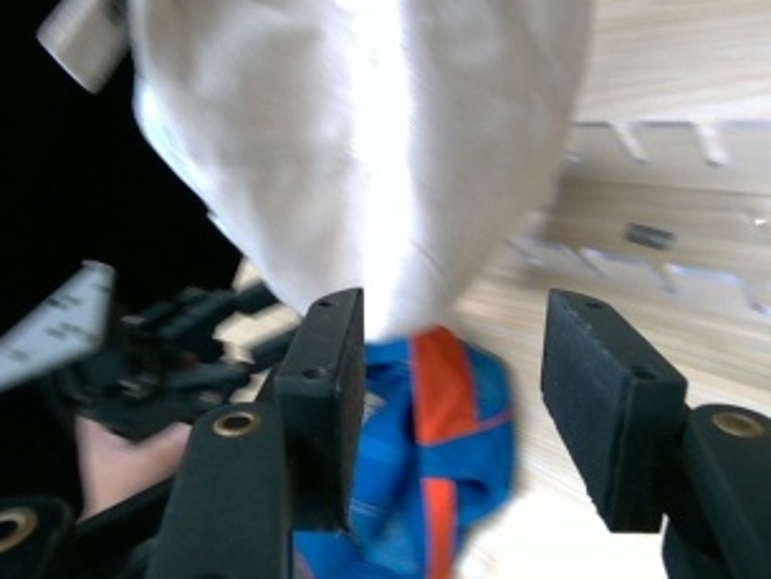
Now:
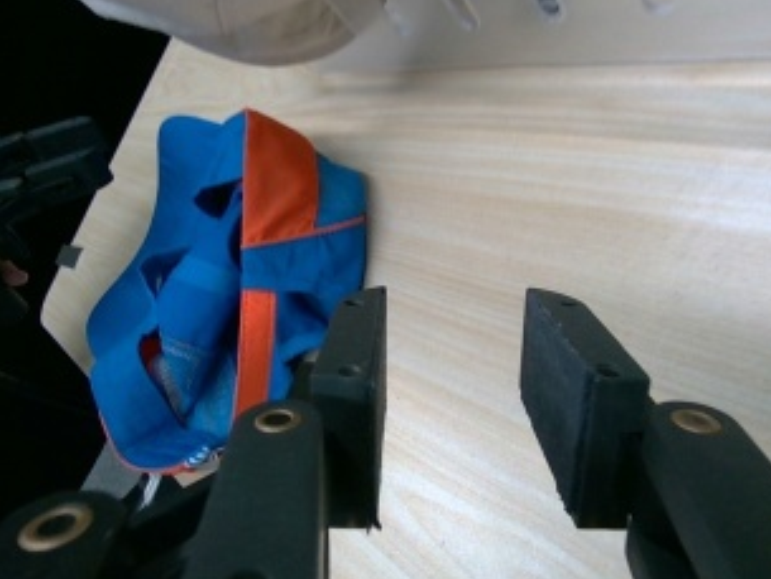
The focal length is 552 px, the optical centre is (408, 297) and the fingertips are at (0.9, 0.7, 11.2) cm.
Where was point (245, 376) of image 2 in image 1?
[433, 543]
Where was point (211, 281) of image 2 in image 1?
[386, 456]
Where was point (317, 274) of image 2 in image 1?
[482, 461]
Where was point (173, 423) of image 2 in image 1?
[353, 557]
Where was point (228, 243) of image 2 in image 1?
[399, 428]
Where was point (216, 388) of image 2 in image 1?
[388, 531]
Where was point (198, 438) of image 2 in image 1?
[378, 573]
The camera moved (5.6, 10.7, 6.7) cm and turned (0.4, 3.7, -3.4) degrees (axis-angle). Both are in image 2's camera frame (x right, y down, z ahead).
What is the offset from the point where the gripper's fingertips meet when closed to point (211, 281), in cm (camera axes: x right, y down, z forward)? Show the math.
In image 1: (386, 456)
Lens distortion: small
Corrected for the turn = (386, 456) rotated by (-0.4, -3.7, 3.4) degrees = (340, 458)
Shift in y = 458 - 281 = 177 px
Pixels from centre = 458 - 297 = 161 px
Depth = (focal length × move down - pixels from centre × move ahead) / shift = (552 × 10.7 - 161 × 6.7) / 177 = (5906.4 - 1078.7) / 177 = 4827.7 / 177 = 27.3 cm
Right of the camera = (x - centre x) × depth / focal length = (211 - 408) × 27.3 / 552 = -9.7 cm
Down from the camera = (y - centre y) × depth / focal length = (281 - 297) × 27.3 / 552 = -0.8 cm
From the fingertips = (right, down, depth) - fingertips = (-9.7, -0.8, 27.3) - (0.9, 0.7, 11.2) = (-10.6, -1.5, 16.1) cm
Would the fingertips close on that exact spot? no
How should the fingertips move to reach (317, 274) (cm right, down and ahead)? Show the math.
In image 1: (482, 461)
Lens distortion: small
Corrected for the turn = (482, 461) rotated by (-0.4, -3.7, 3.4) degrees = (436, 467)
Shift in y = 467 - 274 = 193 px
Pixels from centre = 467 - 297 = 170 px
Depth = (focal length × move down - pixels from centre × move ahead) / shift = (552 × 10.7 - 170 × 6.7) / 193 = (5906.4 - 1139) / 193 = 4767.4 / 193 = 24.7 cm
Right of the camera = (x - centre x) × depth / focal length = (317 - 408) × 24.7 / 552 = -4.1 cm
Down from the camera = (y - centre y) × depth / focal length = (274 - 297) × 24.7 / 552 = -1.0 cm
From the fingertips = (right, down, depth) - fingertips = (-4.1, -1.0, 24.7) - (0.9, 0.7, 11.2) = (-5.0, -1.7, 13.5) cm
Would the fingertips close on that exact spot? no
